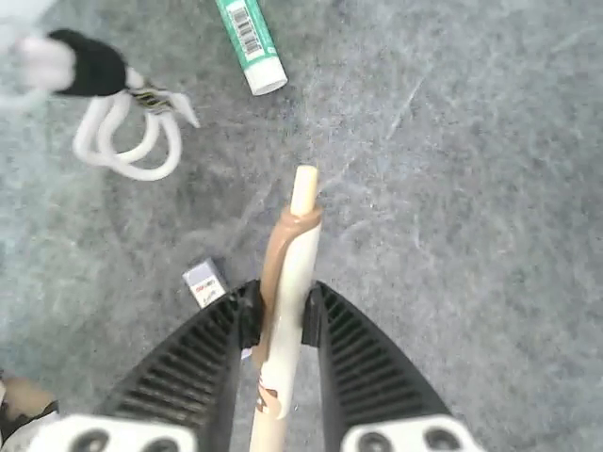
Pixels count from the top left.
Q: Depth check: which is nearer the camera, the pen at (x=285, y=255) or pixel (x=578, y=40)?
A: The pen at (x=285, y=255).
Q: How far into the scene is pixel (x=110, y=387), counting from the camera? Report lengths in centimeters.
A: About 26.5 centimeters.
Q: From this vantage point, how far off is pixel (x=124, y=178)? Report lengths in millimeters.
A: About 242 millimeters.
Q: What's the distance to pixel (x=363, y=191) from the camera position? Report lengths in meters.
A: About 0.240 meters.
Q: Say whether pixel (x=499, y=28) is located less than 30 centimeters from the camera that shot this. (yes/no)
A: Yes.
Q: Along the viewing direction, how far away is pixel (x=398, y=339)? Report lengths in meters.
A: About 0.255 meters.
